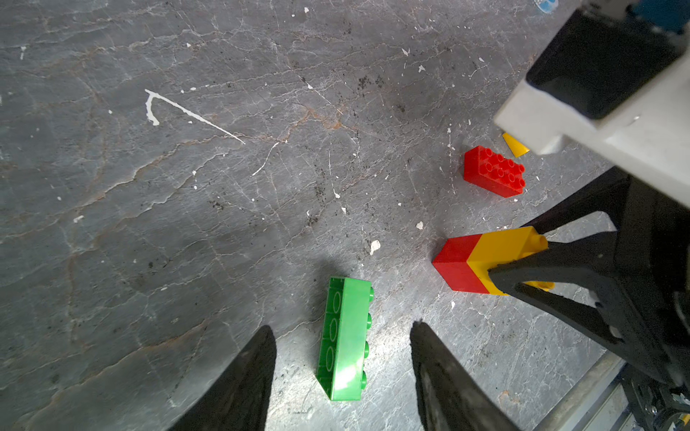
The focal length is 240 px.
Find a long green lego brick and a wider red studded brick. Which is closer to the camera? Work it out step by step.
Long green lego brick: at (341, 376), depth ≈ 13.9 cm
Wider red studded brick: at (492, 171), depth ≈ 24.9 cm
Comparison: 13.9 < 24.9
Closer to the camera: long green lego brick
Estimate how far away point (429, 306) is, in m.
0.21
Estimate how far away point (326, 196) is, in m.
0.19
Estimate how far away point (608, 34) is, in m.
0.08
